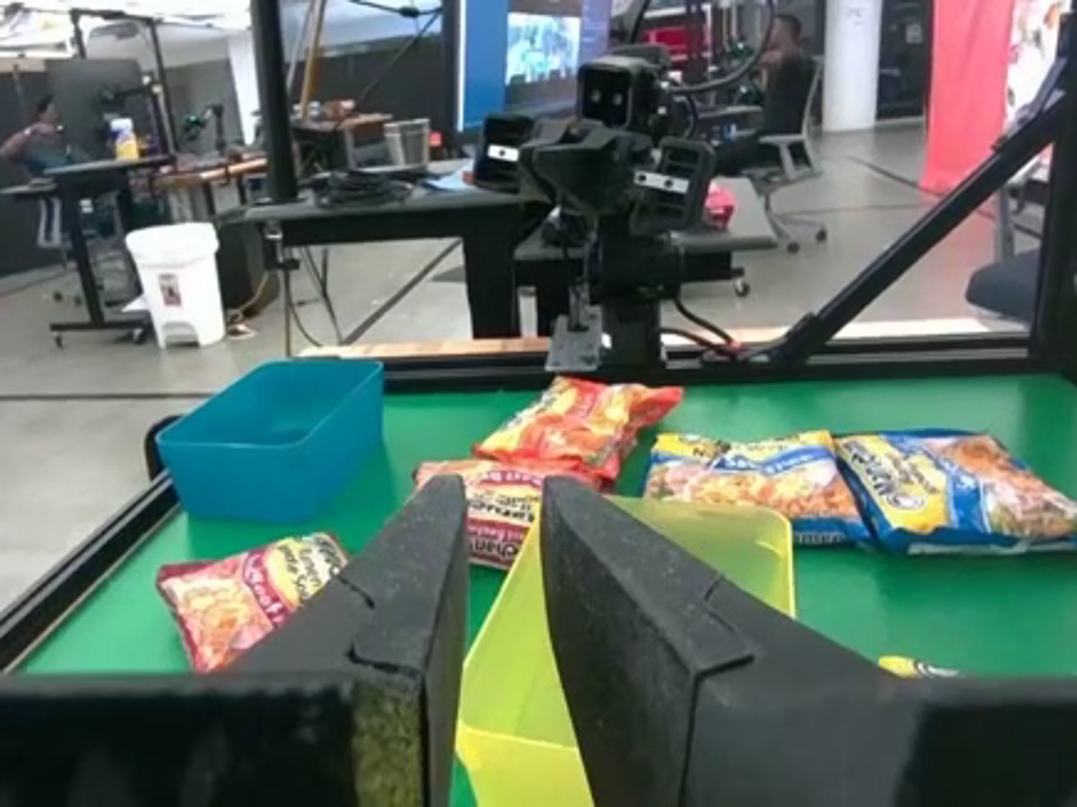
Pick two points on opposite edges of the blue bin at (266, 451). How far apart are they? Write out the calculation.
Real size ≈ 18.0 cm
Edge pixels: (159, 440), (380, 440)
Apparent size = 380 - 159 = 221 px
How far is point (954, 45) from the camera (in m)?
4.859
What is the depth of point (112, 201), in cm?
459.0
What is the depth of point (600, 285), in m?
0.737
